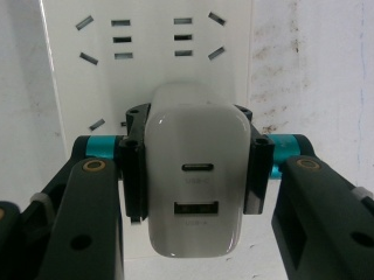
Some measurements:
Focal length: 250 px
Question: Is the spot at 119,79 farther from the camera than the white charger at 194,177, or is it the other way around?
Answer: spot at 119,79

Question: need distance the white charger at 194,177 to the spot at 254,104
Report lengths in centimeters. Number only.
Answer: 8.8

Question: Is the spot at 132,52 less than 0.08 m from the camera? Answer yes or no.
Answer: No.

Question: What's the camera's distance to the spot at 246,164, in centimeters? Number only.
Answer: 8.1

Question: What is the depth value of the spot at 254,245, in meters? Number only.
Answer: 0.185

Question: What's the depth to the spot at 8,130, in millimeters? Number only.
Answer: 132

